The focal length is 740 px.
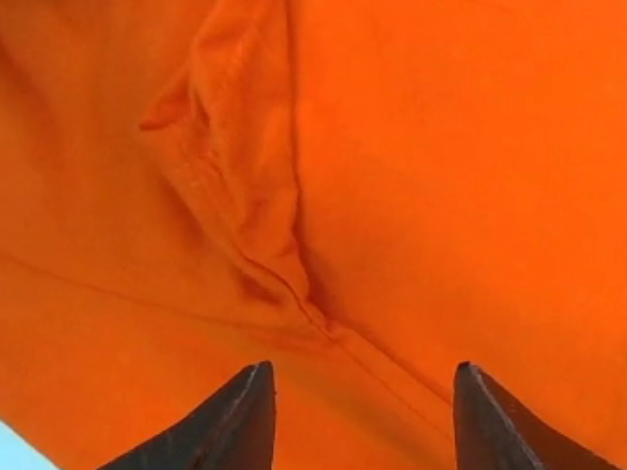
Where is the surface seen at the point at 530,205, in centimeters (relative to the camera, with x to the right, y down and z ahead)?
(6.5, -0.9, 21.9)

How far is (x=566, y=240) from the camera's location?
217mm

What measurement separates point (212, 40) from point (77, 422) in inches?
5.14

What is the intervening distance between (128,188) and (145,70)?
0.04 m

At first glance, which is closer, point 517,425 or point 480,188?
point 517,425

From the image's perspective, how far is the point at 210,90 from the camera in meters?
0.21

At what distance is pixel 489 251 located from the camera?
22.1 centimetres

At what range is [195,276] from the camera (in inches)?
9.14

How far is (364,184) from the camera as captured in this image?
22.8 centimetres

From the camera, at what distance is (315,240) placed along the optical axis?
0.761 feet

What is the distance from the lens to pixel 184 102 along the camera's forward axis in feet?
0.72

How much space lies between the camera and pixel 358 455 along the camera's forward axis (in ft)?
0.75

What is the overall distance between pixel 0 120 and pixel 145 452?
182mm

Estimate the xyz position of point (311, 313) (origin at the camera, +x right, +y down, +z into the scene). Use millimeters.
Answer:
(0, 24, 227)

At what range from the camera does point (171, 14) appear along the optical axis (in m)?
0.24

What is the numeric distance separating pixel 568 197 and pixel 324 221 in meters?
0.07

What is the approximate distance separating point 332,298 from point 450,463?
0.207 feet

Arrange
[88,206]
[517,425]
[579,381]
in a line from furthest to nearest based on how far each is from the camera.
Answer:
1. [88,206]
2. [579,381]
3. [517,425]

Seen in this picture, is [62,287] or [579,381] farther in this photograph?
[62,287]

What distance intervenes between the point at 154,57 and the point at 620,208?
15.0 cm

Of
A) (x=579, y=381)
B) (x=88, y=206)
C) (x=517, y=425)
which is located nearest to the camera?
(x=517, y=425)

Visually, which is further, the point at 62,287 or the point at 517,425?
the point at 62,287

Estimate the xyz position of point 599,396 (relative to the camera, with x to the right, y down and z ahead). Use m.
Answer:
(0.087, 0.049, 0.215)
